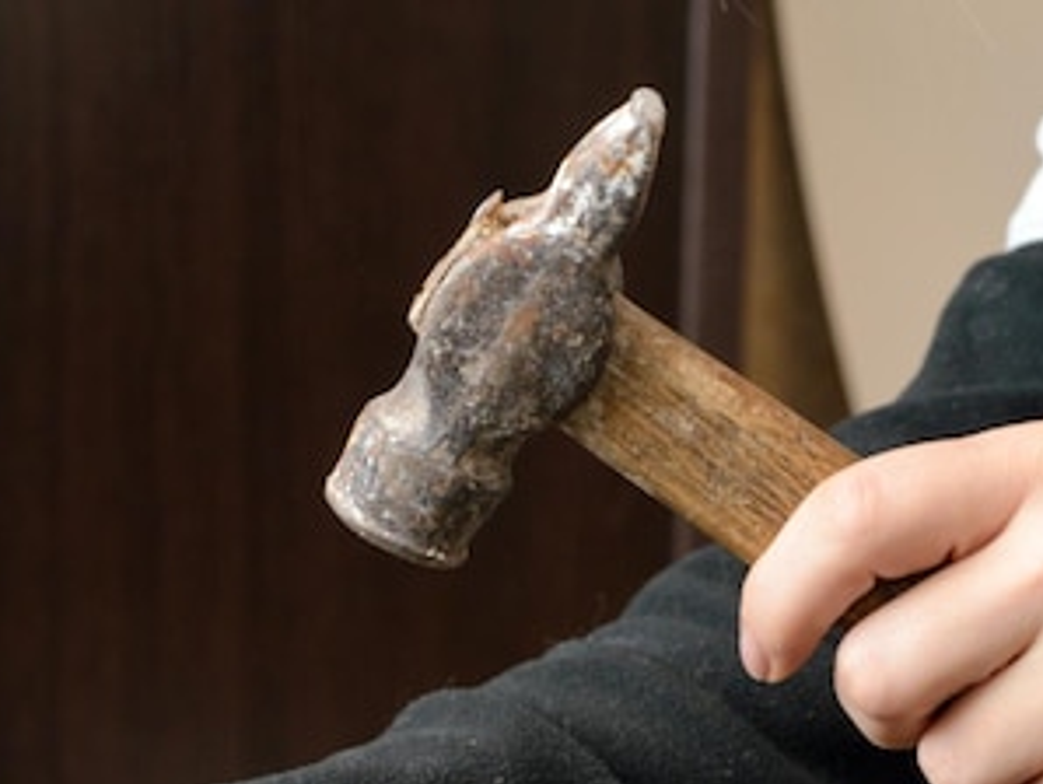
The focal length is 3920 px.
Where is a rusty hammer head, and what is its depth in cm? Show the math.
Position in the image: (498, 348)
Edges: (379, 544), (652, 92)
Size in pixels = √((652 - 379)² + (544 - 92)²) = 528 px
Real size ≈ 9.8 cm
Distance from the camera = focal length · real size / size in pixels = 3920 · 9.8 / 528 = 72.8 cm
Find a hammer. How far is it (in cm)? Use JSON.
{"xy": [747, 481], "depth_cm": 73.0}
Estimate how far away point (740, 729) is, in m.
0.88
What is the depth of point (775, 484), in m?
0.73
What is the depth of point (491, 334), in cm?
72.5
